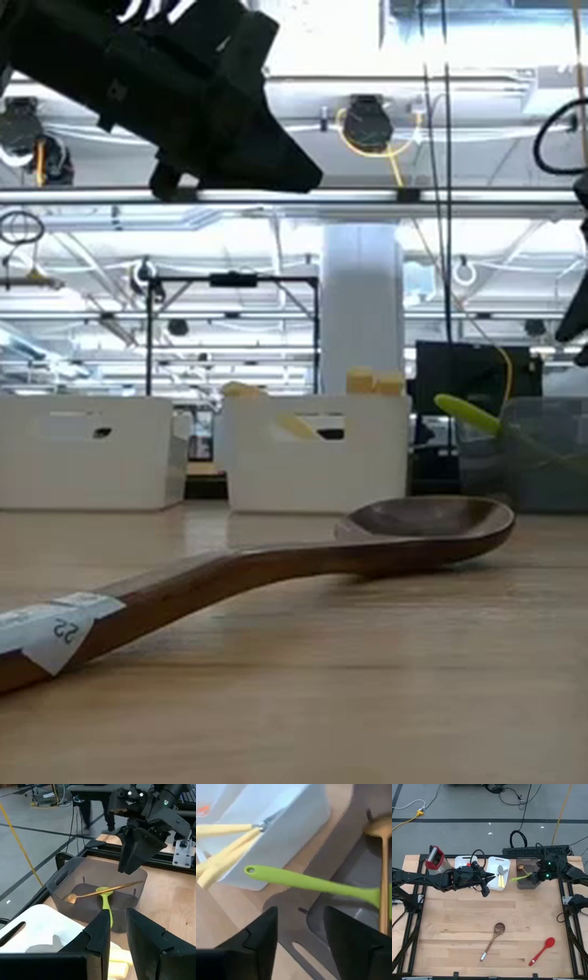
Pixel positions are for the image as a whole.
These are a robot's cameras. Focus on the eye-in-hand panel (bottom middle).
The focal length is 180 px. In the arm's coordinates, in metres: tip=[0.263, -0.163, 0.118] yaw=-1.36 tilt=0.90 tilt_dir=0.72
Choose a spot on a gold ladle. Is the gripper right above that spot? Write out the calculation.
Gold ladle: pixel (384, 865)
Where the gripper would land: (347, 933)
Offset right in the picture ≈ 0.053 m
Offset up in the picture ≈ 0.061 m
Picture right, in the arm's axes = (cos(yaw), sin(yaw)) = (cos(-1.36), sin(-1.36)) = (0.209, -0.978)
Picture up, in the arm's axes = (-sin(yaw), cos(yaw)) = (0.978, 0.209)
Move = offset right × picture right + offset up × picture up = 0.053 × (0.209, -0.978) + 0.061 × (0.978, 0.209) = (0.071, -0.039) m
Target = tip + move = (0.263, -0.163) + (0.071, -0.039) = (0.334, -0.202) m
Distance to move = √(0.071² + (-0.039)²) = 0.081 m
Lined up (within 0.02 m)? 0.081 ≥ 0.02, so no
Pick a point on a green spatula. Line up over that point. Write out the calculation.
Green spatula: pixel (327, 886)
Where the gripper would land: (347, 933)
Offset right in the picture ≈ -0.001 m
Offset up in the picture ≈ 0.041 m
Picture right, in the arm's axes = (cos(yaw), sin(yaw)) = (cos(-1.36), sin(-1.36)) = (0.209, -0.978)
Picture up, in the arm's axes = (-sin(yaw), cos(yaw)) = (0.978, 0.209)
Move = offset right × picture right + offset up × picture up = -0.001 × (0.209, -0.978) + 0.041 × (0.978, 0.209) = (0.040, 0.010) m
Target = tip + move = (0.263, -0.163) + (0.040, 0.010) = (0.303, -0.153) m
Distance to move = √(0.040² + 0.010²) = 0.041 m
Lined up before the move (within 0.02 m)? 0.041 ≥ 0.02, so no
